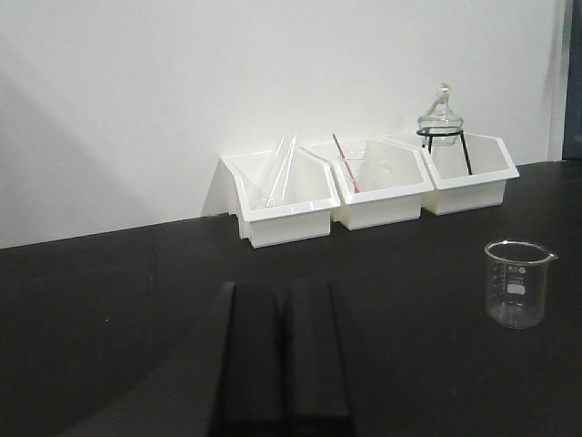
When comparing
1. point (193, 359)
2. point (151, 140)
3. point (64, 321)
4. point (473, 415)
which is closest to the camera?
point (193, 359)

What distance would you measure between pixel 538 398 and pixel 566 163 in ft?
2.709

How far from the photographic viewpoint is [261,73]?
835 mm

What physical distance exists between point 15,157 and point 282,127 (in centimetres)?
46.8

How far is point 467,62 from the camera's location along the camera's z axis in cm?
93.8

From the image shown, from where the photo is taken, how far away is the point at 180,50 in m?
0.789

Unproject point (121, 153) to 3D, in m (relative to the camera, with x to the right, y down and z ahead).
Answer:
(-0.285, -0.080, 0.808)

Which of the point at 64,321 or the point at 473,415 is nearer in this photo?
the point at 473,415

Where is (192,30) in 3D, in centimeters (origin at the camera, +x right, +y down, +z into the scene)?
(-15.3, -29.2, 78.5)

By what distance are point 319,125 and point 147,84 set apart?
1.083 feet

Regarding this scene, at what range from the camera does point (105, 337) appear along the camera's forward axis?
49.1 cm

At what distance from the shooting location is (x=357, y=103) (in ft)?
2.950

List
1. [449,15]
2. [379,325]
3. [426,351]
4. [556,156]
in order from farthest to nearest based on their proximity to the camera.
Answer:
[556,156] → [449,15] → [379,325] → [426,351]

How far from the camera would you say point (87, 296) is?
1.930 feet

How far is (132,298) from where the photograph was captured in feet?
1.879

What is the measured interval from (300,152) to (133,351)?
477 mm

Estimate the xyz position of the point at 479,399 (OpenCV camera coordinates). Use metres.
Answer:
(0.157, 0.158, 0.357)

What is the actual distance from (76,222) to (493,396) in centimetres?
71.6

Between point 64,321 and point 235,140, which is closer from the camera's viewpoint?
point 64,321

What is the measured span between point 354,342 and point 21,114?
81.4 centimetres

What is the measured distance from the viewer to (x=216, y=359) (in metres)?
0.083

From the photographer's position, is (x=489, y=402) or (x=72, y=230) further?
(x=72, y=230)

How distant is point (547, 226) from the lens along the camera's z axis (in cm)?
67.7
